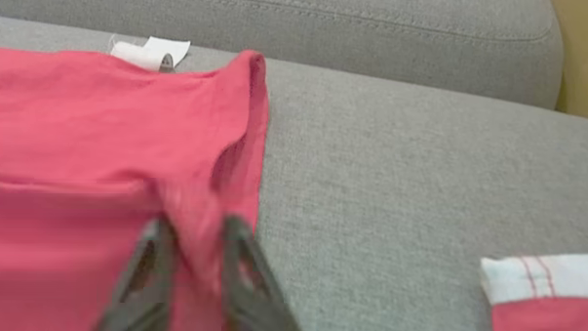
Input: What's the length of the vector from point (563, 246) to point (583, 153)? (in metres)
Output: approximately 0.082 m
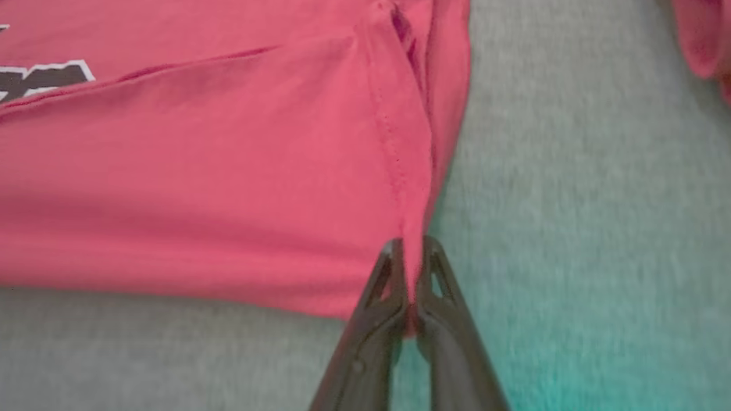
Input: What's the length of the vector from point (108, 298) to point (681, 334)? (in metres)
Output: approximately 0.165 m
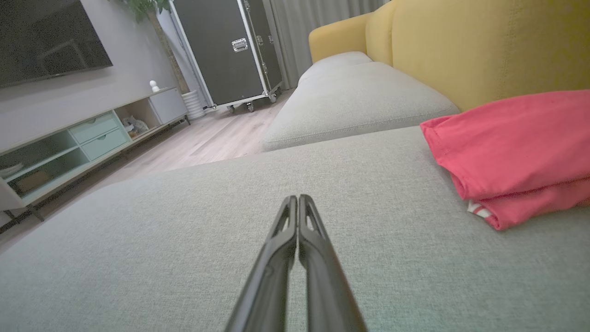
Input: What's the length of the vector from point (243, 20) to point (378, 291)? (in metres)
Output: approximately 2.719 m
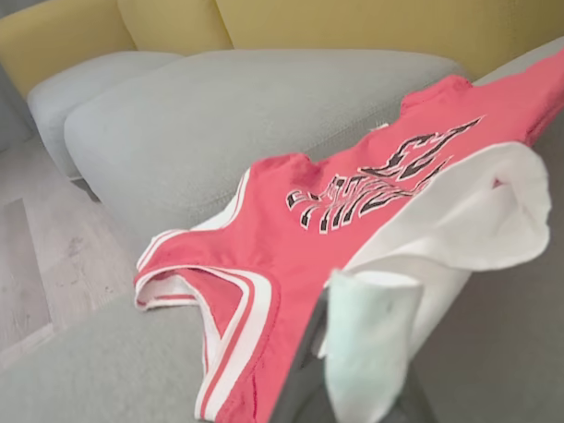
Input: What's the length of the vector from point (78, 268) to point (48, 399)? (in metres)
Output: approximately 1.137 m
